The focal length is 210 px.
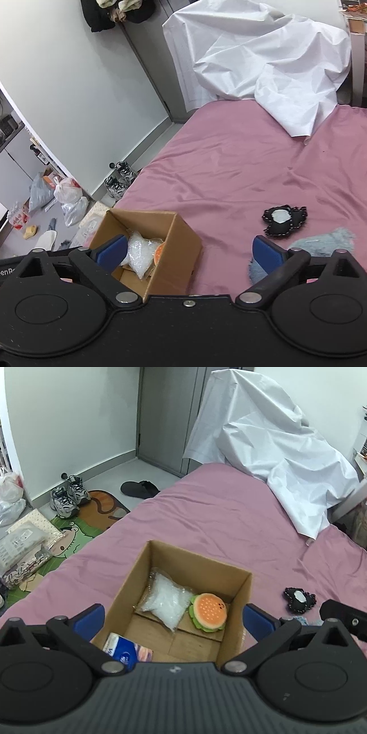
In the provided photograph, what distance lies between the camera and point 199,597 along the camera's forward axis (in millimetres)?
306

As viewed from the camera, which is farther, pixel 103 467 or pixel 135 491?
pixel 103 467

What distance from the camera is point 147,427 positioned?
134.9 cm

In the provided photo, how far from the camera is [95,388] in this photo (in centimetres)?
90.0

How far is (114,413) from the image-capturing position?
1142mm

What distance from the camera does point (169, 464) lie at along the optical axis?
56.38 inches

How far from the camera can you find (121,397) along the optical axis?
1.093 m

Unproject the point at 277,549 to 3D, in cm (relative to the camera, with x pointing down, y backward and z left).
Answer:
(-0.4, -43.8, -21.1)

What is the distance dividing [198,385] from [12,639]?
134.2 centimetres

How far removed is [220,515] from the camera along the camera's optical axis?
0.480m

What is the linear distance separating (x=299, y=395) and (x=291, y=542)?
0.799m

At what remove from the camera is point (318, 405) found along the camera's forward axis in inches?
25.54

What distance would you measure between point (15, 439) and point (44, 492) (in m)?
0.407

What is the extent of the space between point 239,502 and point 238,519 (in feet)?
0.230

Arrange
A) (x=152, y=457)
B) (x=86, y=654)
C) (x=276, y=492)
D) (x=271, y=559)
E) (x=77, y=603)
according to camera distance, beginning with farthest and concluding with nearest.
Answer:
(x=152, y=457) > (x=276, y=492) > (x=271, y=559) > (x=77, y=603) > (x=86, y=654)

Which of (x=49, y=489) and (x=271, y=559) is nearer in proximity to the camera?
(x=271, y=559)

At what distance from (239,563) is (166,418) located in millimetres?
1248

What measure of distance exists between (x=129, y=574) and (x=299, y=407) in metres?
0.958

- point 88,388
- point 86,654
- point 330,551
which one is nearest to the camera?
point 86,654

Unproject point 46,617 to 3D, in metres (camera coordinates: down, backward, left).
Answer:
(0.107, -0.271, 0.216)

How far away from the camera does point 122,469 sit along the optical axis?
1.420 meters

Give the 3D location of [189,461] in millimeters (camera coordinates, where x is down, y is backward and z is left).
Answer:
(-595, -1324, -41)

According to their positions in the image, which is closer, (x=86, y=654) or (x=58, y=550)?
(x=86, y=654)
